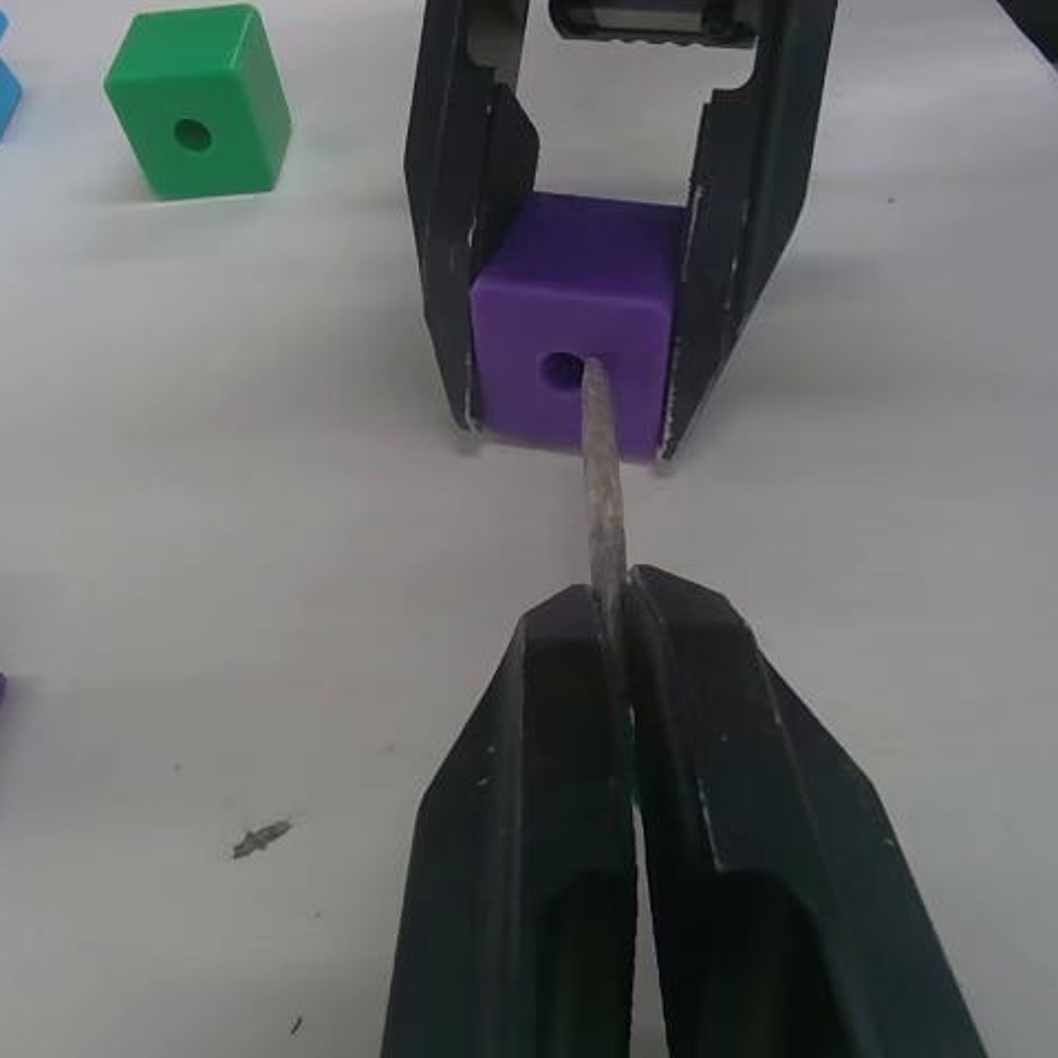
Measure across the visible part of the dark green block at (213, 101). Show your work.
Actual size ≈ 3.7 cm
Edge pixels: (115, 110), (282, 95)
Size in pixels = sqrt((282 - 115)^2 + (110 - 95)^2) = 168 px
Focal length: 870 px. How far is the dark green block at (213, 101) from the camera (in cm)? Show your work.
Depth = focal length * actual size / size in pixels = 870 * 3.7 / 168 = 19.2 cm
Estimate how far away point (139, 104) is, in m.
0.186
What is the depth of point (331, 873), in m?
0.107
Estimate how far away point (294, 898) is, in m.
0.106
